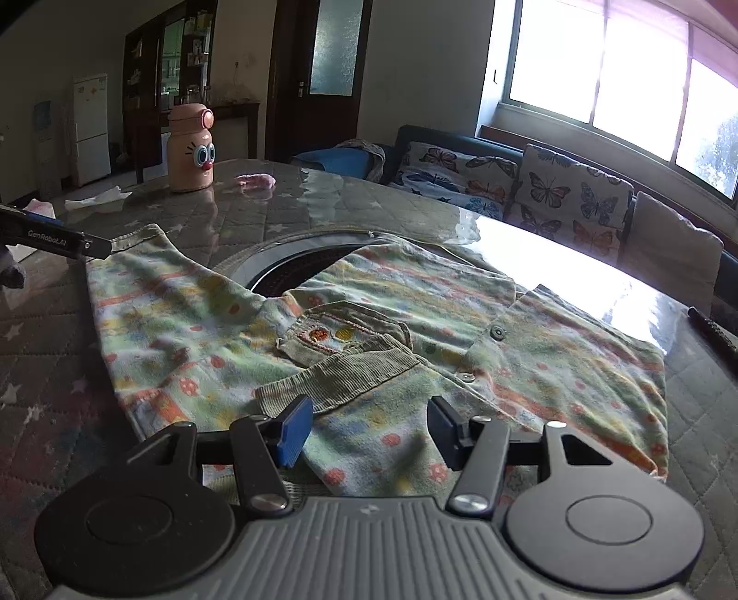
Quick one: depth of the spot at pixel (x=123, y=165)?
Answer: Close to 3.44 m.
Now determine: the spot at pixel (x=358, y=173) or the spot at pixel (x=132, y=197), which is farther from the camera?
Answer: The spot at pixel (x=358, y=173), by depth.
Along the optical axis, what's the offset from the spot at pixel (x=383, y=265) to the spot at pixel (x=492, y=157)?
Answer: 1.21 m, approximately.
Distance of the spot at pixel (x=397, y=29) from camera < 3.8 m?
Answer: Yes
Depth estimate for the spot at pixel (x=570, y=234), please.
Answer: 1.40 m, roughly.
